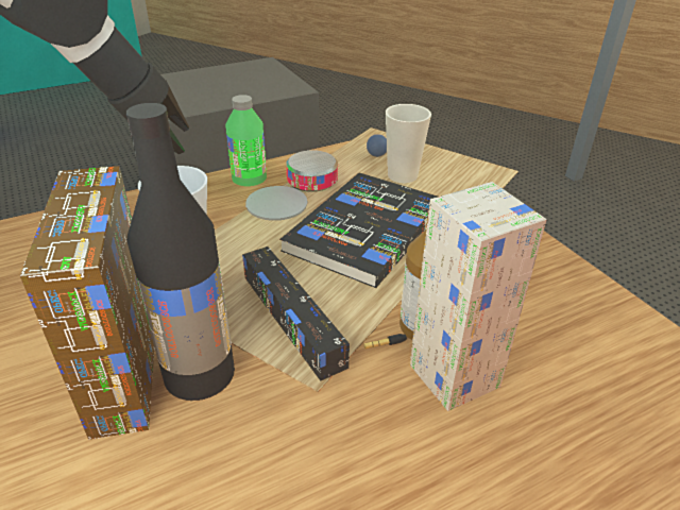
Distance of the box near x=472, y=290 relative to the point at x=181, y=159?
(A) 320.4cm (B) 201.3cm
B

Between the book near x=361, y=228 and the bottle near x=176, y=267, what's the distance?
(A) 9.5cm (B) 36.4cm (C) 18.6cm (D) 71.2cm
B

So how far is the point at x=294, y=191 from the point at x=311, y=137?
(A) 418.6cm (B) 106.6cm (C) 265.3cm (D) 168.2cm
D

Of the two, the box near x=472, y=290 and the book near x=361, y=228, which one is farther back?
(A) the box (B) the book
B

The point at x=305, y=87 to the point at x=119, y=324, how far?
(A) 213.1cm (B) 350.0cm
A

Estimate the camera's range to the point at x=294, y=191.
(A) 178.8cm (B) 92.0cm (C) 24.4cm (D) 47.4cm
B

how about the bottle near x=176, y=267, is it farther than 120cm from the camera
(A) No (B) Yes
A

